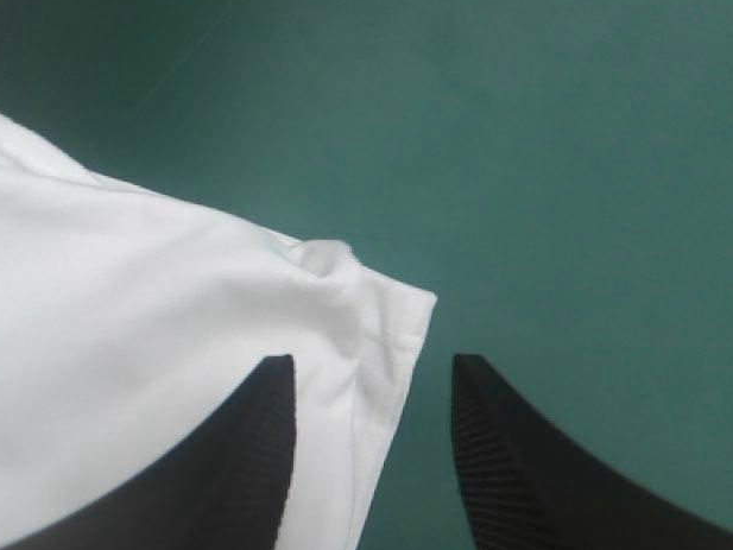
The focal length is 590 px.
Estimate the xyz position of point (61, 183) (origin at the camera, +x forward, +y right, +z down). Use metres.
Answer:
(0.201, -0.104, -0.031)

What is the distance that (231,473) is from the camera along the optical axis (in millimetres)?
78

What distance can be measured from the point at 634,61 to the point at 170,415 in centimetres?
22.7

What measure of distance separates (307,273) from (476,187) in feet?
0.25

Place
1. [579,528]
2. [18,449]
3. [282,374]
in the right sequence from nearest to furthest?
[579,528] → [282,374] → [18,449]

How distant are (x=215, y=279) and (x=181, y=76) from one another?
8.0cm

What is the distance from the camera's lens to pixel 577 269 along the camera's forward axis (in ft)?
0.76

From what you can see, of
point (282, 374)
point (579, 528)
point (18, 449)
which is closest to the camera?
point (579, 528)

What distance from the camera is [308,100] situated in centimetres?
22.4

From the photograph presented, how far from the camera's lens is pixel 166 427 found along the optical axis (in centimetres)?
19.8

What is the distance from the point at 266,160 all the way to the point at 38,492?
132 mm

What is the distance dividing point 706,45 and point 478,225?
12.9cm

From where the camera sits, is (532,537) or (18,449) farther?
(18,449)

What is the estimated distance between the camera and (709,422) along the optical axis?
0.23 meters

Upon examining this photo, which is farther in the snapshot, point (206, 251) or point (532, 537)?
point (206, 251)

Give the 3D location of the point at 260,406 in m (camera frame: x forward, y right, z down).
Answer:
(0.096, -0.017, 0.021)

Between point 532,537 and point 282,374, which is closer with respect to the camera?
point 532,537

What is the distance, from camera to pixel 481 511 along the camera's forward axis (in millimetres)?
101

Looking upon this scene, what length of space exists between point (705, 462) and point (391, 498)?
12.1 cm

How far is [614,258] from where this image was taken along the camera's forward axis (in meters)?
0.23

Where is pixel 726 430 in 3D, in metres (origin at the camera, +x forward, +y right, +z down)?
(0.232, 0.138, 0.060)

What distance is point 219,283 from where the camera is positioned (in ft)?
0.66

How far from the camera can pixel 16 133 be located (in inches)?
8.04
